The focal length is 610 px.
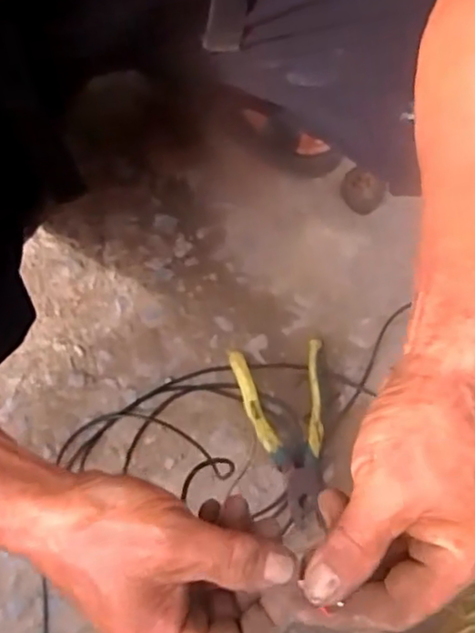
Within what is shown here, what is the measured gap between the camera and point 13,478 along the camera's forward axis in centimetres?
29.7

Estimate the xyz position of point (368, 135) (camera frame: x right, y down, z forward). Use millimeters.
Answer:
(92, -128, 429)

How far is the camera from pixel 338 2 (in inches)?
16.63

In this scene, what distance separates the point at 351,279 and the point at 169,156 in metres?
0.265

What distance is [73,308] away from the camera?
700 millimetres

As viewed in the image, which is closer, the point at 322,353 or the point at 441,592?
the point at 441,592

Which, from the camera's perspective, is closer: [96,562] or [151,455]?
[96,562]

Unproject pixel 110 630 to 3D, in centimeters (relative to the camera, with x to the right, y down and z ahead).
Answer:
(-5.6, 13.8, 27.6)

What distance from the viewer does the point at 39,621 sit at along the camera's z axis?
62.0cm

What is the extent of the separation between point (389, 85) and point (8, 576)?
58.3 centimetres

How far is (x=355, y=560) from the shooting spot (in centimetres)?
26.9

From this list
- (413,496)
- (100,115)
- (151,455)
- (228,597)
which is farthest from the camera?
(100,115)

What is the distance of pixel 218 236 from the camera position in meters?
0.719

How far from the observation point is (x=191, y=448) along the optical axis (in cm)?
67.5

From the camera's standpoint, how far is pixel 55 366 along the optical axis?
2.267 ft

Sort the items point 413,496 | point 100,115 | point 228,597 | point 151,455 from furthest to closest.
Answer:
point 100,115 → point 151,455 → point 228,597 → point 413,496

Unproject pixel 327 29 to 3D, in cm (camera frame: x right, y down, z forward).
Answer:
(6.3, -20.2, 42.5)

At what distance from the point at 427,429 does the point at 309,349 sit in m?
0.406

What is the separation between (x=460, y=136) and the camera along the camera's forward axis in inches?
12.46

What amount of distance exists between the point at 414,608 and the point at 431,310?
13.4cm

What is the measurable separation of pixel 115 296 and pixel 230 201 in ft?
0.580

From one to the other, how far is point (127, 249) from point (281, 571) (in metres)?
0.499

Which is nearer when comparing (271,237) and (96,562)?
(96,562)
